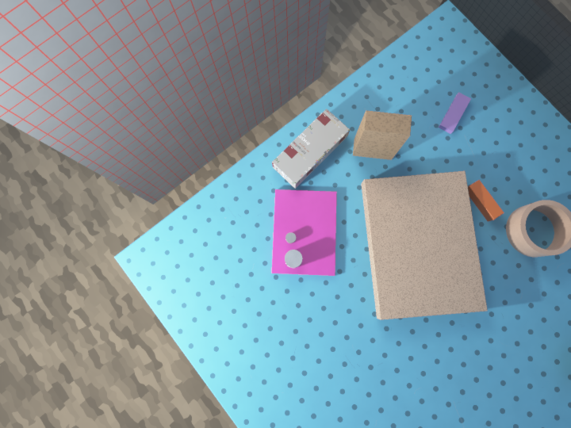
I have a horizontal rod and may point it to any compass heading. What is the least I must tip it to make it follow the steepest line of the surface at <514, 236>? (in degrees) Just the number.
90
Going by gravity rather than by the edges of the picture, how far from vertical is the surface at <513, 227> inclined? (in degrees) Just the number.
0
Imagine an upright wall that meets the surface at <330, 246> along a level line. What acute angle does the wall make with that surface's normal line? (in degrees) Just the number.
0
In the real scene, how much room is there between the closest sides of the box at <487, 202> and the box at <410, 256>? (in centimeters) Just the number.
0.6
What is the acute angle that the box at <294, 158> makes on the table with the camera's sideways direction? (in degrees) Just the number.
45
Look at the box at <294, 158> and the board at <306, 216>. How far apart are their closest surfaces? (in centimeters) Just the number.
0.4
